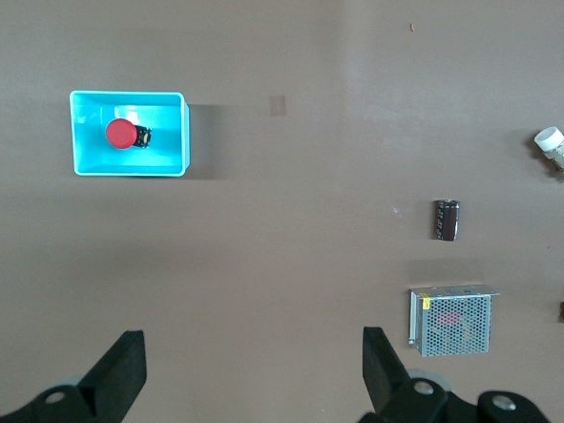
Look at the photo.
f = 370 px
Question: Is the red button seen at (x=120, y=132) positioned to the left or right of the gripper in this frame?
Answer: left

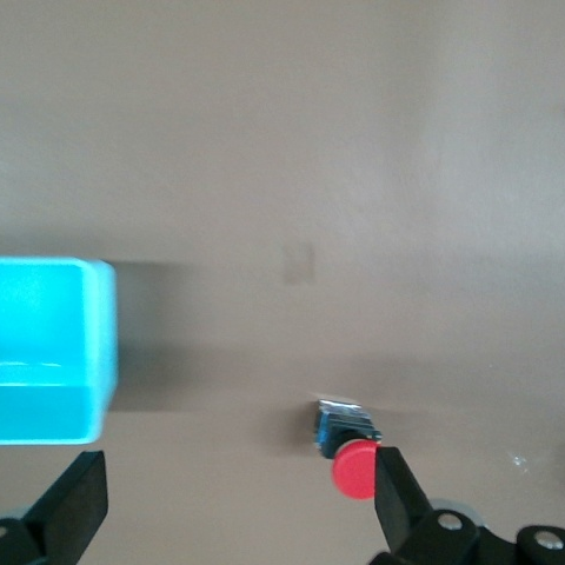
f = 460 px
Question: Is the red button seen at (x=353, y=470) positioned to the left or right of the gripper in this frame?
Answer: right

